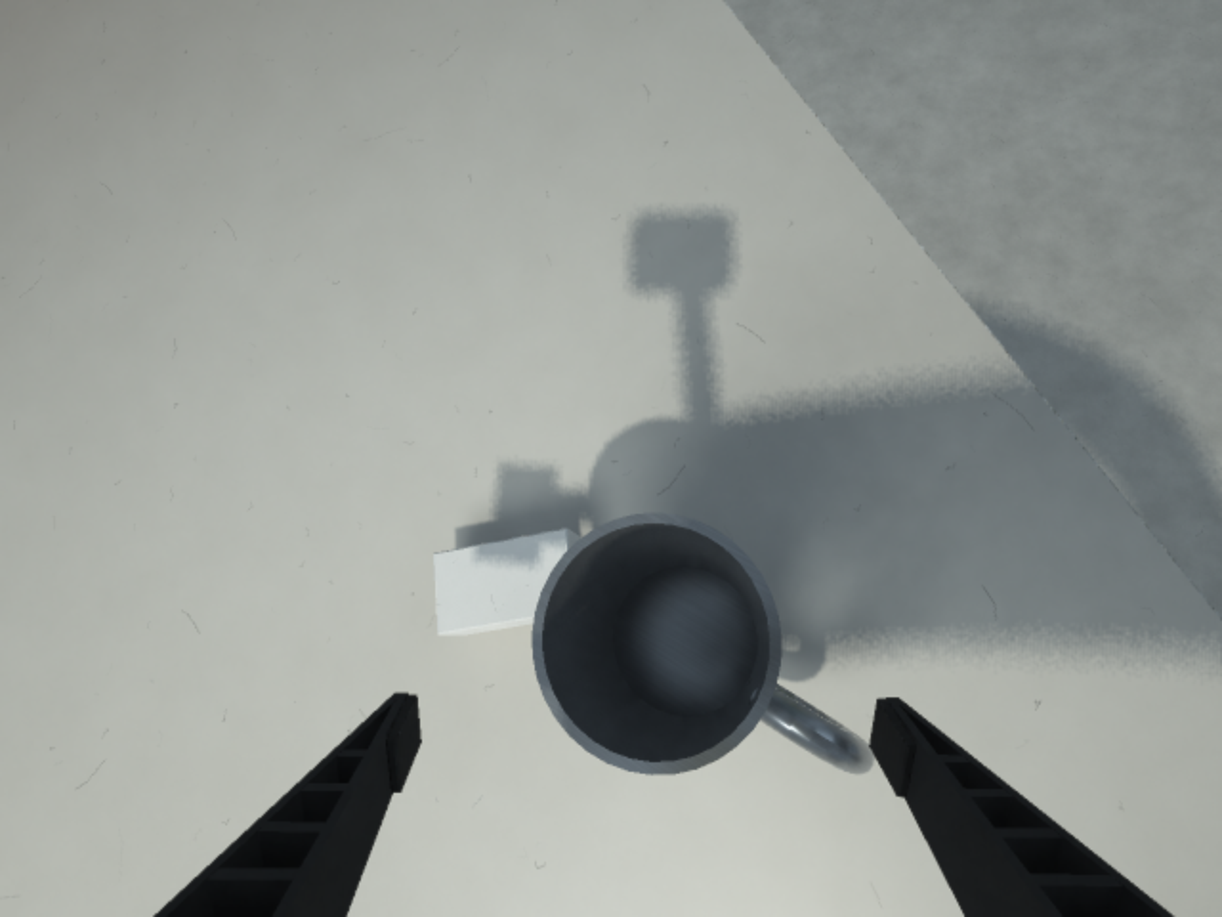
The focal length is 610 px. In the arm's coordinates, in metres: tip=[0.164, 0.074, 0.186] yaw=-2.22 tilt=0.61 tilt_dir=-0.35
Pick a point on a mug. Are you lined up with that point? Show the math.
Mug: pixel (671, 650)
Going straight down, the gripper lands at: (686, 685)
Error right in the image ≈ -0.007 m
Error up in the image ≈ 0.014 m
Image right, in the arm's axes = (cos(yaw), sin(yaw)) = (cos(-2.22), sin(-2.22)) = (-0.605, -0.797)
Image up, in the arm's axes = (-sin(yaw), cos(yaw)) = (0.797, -0.605)
Move = error right * image right + error up * image up = -0.007 * (-0.605, -0.797) + 0.014 * (0.797, -0.605) = (0.015, -0.003) m
Target = tip + move = (0.164, 0.074) + (0.015, -0.003) = (0.179, 0.071) m
Length of the move = sqrt(0.015^2 + (-0.003)^2) = 0.015 m
Lined up (within 0.02 m)? 0.015 < 0.02, so yes
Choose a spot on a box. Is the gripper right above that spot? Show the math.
Box: pixel (495, 581)
Going straight down, the gripper lands at: (686, 685)
Error right in the image ≈ -0.079 m
Error up in the image ≈ 0.041 m
Image right, in the arm's axes = (cos(yaw), sin(yaw)) = (cos(-2.22), sin(-2.22)) = (-0.605, -0.797)
Image up, in the arm's axes = (-sin(yaw), cos(yaw)) = (0.797, -0.605)
Move = error right * image right + error up * image up = -0.079 * (-0.605, -0.797) + 0.041 * (0.797, -0.605) = (0.080, 0.038) m
Target = tip + move = (0.164, 0.074) + (0.080, 0.038) = (0.244, 0.112) m
Length of the move = sqrt(0.080^2 + 0.038^2) = 0.089 m
Lined up (within 0.02 m)? 0.089 >= 0.02, so no
